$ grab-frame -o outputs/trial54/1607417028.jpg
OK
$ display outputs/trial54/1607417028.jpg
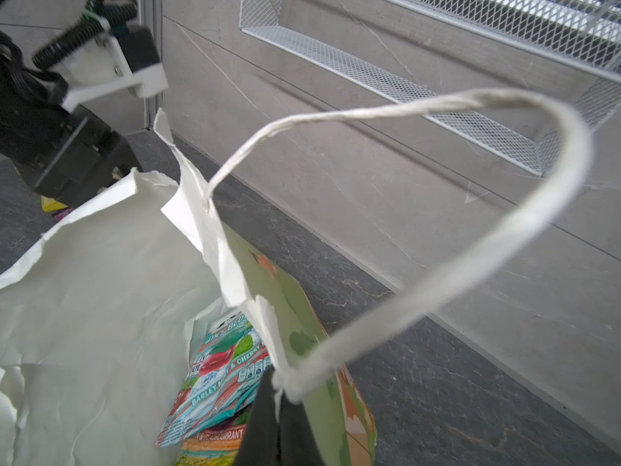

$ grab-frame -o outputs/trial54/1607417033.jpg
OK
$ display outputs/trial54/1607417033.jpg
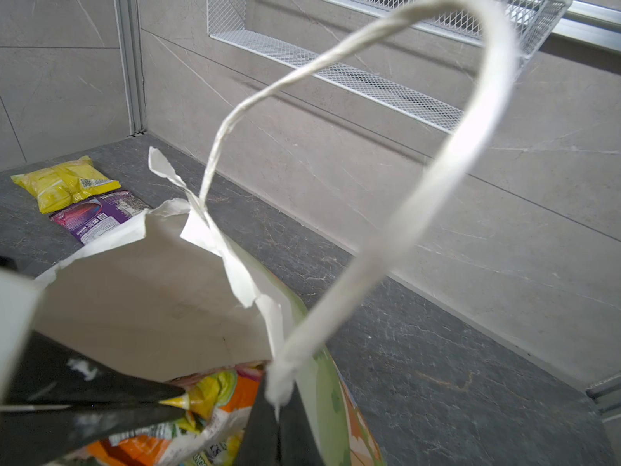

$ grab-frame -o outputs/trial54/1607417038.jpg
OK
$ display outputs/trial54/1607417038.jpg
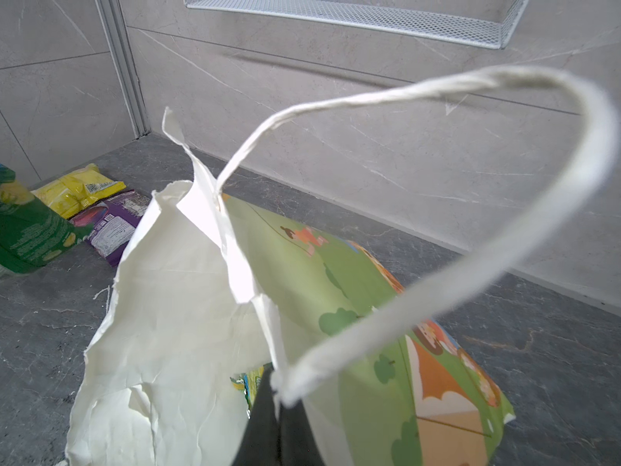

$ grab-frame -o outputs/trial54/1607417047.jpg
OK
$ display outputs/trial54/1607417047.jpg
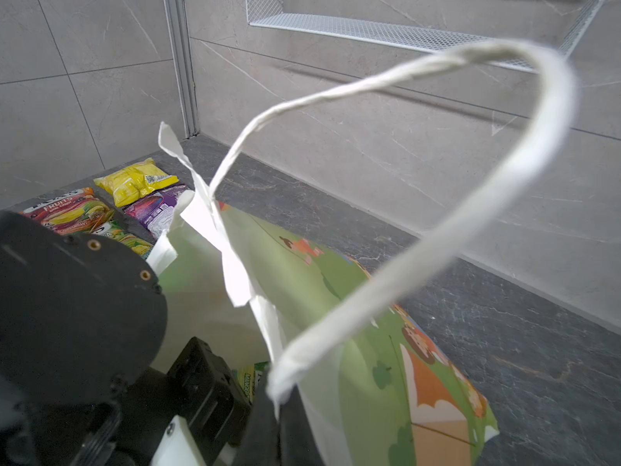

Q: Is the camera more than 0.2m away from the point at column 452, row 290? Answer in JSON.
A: {"estimate": true}
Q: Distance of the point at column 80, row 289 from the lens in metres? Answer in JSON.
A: {"estimate_m": 0.082}
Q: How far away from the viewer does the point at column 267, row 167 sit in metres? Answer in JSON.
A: {"estimate_m": 0.671}
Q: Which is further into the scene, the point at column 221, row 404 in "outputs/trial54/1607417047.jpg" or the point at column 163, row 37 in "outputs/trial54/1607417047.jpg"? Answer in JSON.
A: {"estimate": "point at column 163, row 37 in \"outputs/trial54/1607417047.jpg\""}
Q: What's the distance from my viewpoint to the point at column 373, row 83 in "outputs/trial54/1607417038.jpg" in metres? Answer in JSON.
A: {"estimate_m": 0.445}
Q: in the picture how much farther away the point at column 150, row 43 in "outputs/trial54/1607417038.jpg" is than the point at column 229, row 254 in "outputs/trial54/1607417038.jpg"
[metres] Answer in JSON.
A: {"estimate_m": 0.473}
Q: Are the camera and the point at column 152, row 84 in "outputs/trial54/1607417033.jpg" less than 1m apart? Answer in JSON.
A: {"estimate": true}
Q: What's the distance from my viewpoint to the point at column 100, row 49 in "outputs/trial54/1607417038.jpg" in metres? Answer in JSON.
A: {"estimate_m": 0.570}
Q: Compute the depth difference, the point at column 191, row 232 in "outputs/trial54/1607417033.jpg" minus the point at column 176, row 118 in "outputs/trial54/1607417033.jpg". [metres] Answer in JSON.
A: {"estimate_m": -0.513}
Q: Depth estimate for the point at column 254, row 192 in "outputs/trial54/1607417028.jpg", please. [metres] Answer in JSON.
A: {"estimate_m": 0.600}
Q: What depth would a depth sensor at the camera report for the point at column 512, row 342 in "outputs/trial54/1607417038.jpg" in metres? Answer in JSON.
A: {"estimate_m": 0.389}
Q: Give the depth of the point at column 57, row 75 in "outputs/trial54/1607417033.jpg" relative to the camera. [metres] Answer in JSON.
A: {"estimate_m": 0.513}
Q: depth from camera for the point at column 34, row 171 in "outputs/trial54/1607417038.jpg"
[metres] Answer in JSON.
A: {"estimate_m": 0.530}
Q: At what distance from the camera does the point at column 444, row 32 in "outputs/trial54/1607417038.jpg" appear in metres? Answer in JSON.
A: {"estimate_m": 0.300}
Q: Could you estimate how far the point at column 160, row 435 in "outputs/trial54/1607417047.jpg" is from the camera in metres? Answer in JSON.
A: {"estimate_m": 0.138}
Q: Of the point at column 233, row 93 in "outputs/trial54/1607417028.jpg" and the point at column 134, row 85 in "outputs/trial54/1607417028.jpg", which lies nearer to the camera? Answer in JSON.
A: {"estimate": "point at column 134, row 85 in \"outputs/trial54/1607417028.jpg\""}
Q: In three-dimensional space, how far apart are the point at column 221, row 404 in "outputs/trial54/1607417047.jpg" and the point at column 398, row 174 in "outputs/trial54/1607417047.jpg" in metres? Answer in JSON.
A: {"estimate_m": 0.497}
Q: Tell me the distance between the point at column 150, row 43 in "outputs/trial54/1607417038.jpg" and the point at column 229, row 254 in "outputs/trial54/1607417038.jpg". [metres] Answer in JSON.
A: {"estimate_m": 0.727}
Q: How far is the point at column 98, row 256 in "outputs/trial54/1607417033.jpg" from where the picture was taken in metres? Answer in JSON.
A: {"estimate_m": 0.157}
